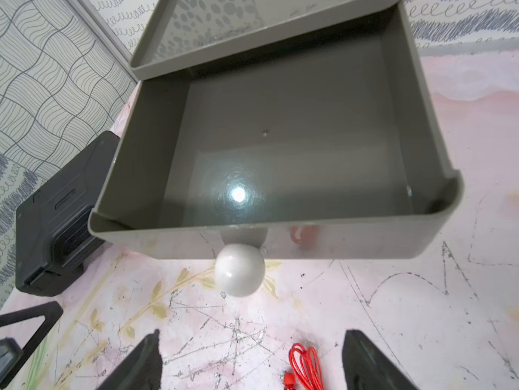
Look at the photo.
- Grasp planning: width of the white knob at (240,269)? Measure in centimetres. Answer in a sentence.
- The real width of the white knob at (240,269) is roughly 2.8 cm.
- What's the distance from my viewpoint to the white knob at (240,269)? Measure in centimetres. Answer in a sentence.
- Measured from the camera, the white knob at (240,269) is 13.3 cm away.
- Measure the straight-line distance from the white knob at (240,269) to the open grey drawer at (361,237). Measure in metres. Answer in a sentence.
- The vector from the white knob at (240,269) to the open grey drawer at (361,237) has a length of 0.062 m.
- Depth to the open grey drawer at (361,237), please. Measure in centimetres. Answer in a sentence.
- The range from the camera to the open grey drawer at (361,237) is 11.5 cm.
